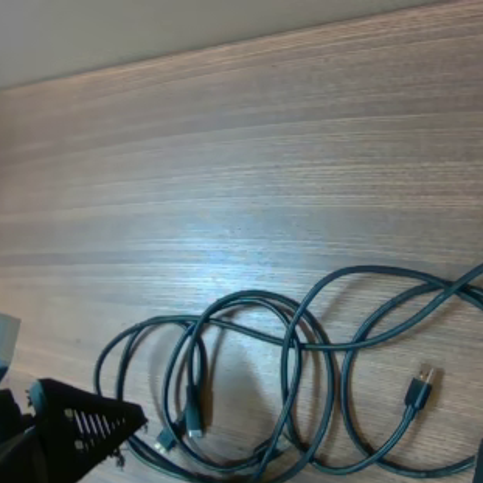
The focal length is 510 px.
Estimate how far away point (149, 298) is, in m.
0.499
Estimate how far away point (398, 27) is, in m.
0.426
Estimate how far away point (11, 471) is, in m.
0.082
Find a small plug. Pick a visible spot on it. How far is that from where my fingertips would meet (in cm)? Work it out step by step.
Where the fingertips would meet: pixel (265, 463), depth ≈ 9.5 cm
Small plug: pixel (418, 393), depth ≈ 35.0 cm
Ahead = object depth − fingertip depth = 35.0 − 9.5 = 25.5 cm
Right of the fingertips ≈ 10.6 cm
Down from the fingertips ≈ 4.5 cm
Straight-line distance = √(ahead² + right² + down²) = √(25.5² + 10.6² + 4.5²) = 28.0 cm
